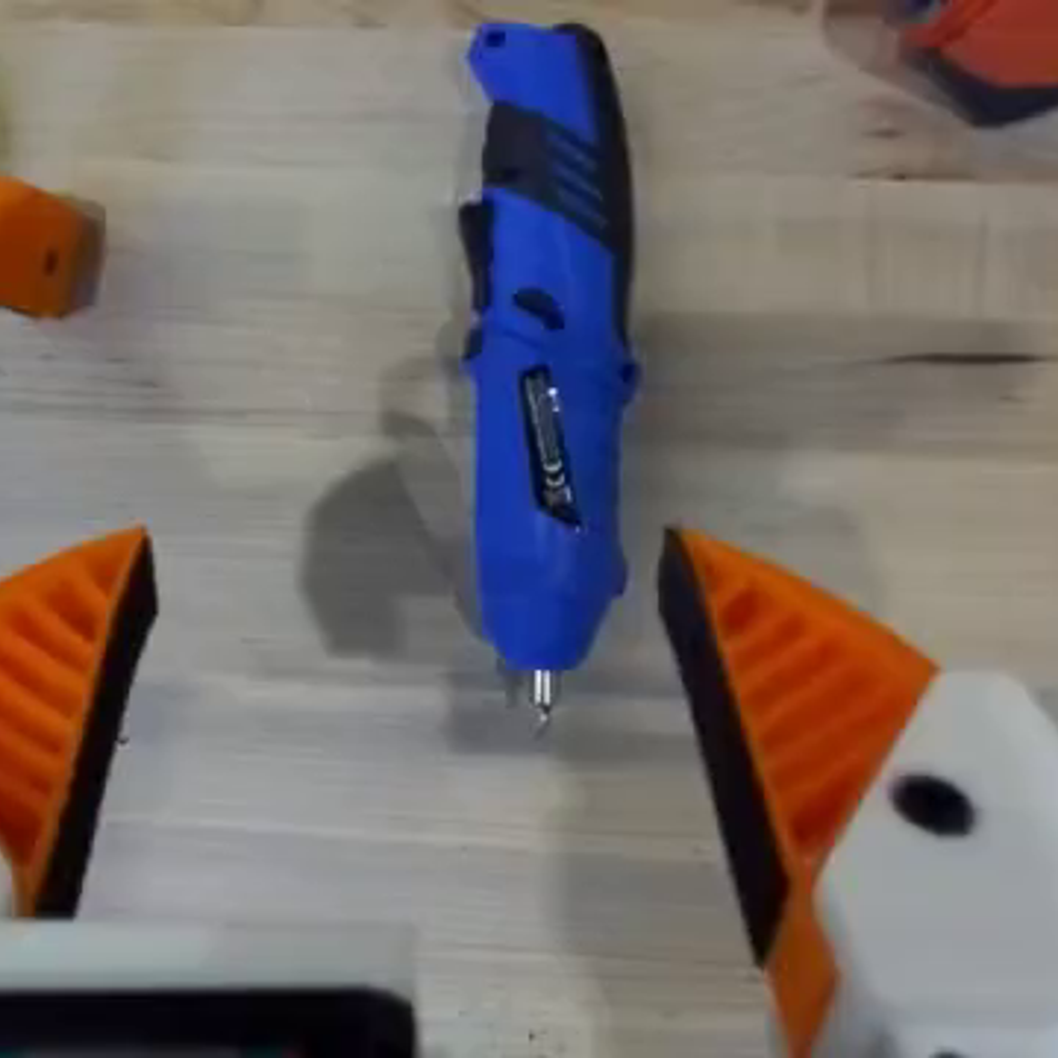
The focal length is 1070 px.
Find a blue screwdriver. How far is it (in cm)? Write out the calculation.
Position in the image: (548, 221)
Endpoints: (471, 376), (636, 373)
Apparent size = sqrt((636 - 471)^2 + (376 - 373)^2) = 165 px
Actual size ≈ 5.3 cm
Depth = focal length * actual size / apparent size = 1070 * 5.3 / 165 = 34.4 cm
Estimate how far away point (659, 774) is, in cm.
38.0
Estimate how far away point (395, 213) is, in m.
0.368
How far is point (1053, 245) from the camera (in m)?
0.355
